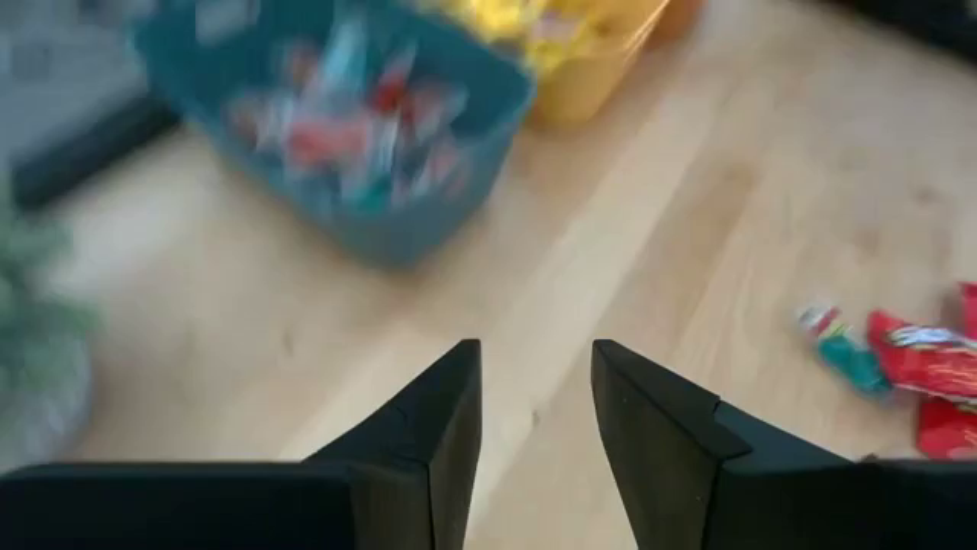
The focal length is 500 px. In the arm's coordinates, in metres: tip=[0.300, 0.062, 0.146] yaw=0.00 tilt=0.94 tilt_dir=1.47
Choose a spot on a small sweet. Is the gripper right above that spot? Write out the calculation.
Small sweet: at (846, 353)
Going straight down, the gripper lands at: (472, 494)
Offset right in the image ~ 0.223 m
Offset up in the image ~ 0.081 m
Image right, in the arm's axes = (cos(yaw), sin(yaw)) = (cos(0.00), sin(0.00)) = (1.000, 0.000)
Image up, in the arm's axes = (-sin(yaw), cos(yaw)) = (0.000, 1.000)
Move = offset right * image right + offset up * image up = 0.223 * (1.000, 0.000) + 0.081 * (0.000, 1.000) = (0.223, 0.081) m
Goal = tip + move = (0.300, 0.062) + (0.223, 0.081) = (0.523, 0.143) m
Distance to move = sqrt(0.223**2 + 0.081**2) = 0.237 m
Lined up (within 0.02 m)? 0.237 >= 0.02, so no
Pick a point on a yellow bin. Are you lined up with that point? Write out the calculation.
Yellow bin: at (577, 86)
Going straight down, the gripper lands at: (472, 494)
Offset right in the image ~ 0.060 m
Offset up in the image ~ 0.247 m
Image right, in the arm's axes = (cos(yaw), sin(yaw)) = (cos(0.00), sin(0.00)) = (1.000, 0.000)
Image up, in the arm's axes = (-sin(yaw), cos(yaw)) = (0.000, 1.000)
Move = offset right * image right + offset up * image up = 0.060 * (1.000, 0.000) + 0.247 * (0.000, 1.000) = (0.060, 0.247) m
Goal = tip + move = (0.300, 0.062) + (0.060, 0.247) = (0.360, 0.309) m
Distance to move = sqrt(0.060**2 + 0.247**2) = 0.254 m
Lined up (within 0.02 m)? 0.254 >= 0.02, so no
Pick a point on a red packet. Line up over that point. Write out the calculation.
Red packet: at (927, 356)
Going straight down, the gripper lands at: (472, 494)
Offset right in the image ~ 0.260 m
Offset up in the image ~ 0.074 m
Image right, in the arm's axes = (cos(yaw), sin(yaw)) = (cos(0.00), sin(0.00)) = (1.000, 0.000)
Image up, in the arm's axes = (-sin(yaw), cos(yaw)) = (0.000, 1.000)
Move = offset right * image right + offset up * image up = 0.260 * (1.000, 0.000) + 0.074 * (0.000, 1.000) = (0.260, 0.074) m
Goal = tip + move = (0.300, 0.062) + (0.260, 0.074) = (0.560, 0.136) m
Distance to move = sqrt(0.260**2 + 0.074**2) = 0.270 m
Lined up before the move (within 0.02 m)? 0.270 >= 0.02, so no
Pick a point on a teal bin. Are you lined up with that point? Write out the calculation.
Teal bin: at (208, 40)
Going straight down, the gripper lands at: (472, 494)
Offset right in the image ~ -0.177 m
Offset up in the image ~ 0.246 m
Image right, in the arm's axes = (cos(yaw), sin(yaw)) = (cos(0.00), sin(0.00)) = (1.000, 0.000)
Image up, in the arm's axes = (-sin(yaw), cos(yaw)) = (0.000, 1.000)
Move = offset right * image right + offset up * image up = -0.177 * (1.000, 0.000) + 0.246 * (0.000, 1.000) = (-0.177, 0.246) m
Goal = tip + move = (0.300, 0.062) + (-0.177, 0.246) = (0.123, 0.308) m
Distance to move = sqrt((-0.177)**2 + 0.246**2) = 0.303 m
Lined up (within 0.02 m)? 0.303 >= 0.02, so no
